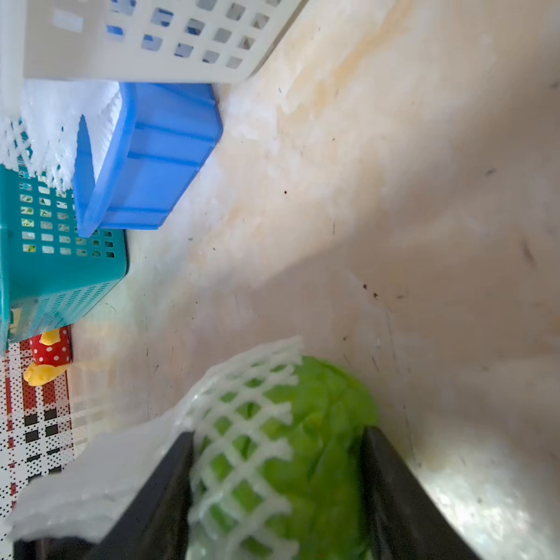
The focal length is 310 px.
Q1. The custard apple @ (330, 437): how far above or below the gripper axis, as the wrist camera sees it? Tell me briefly.
A1. I'd say 0.014 m up.

Q2. The gripper needs to line up with the custard apple @ (330, 437); what side-to-side move does that take? Tell me briefly.
A2. For the custard apple @ (330, 437): 0.015 m right.

Q3. Estimate depth: the custard apple @ (330, 437). Tell me briefly.
A3. Around 0.084 m.

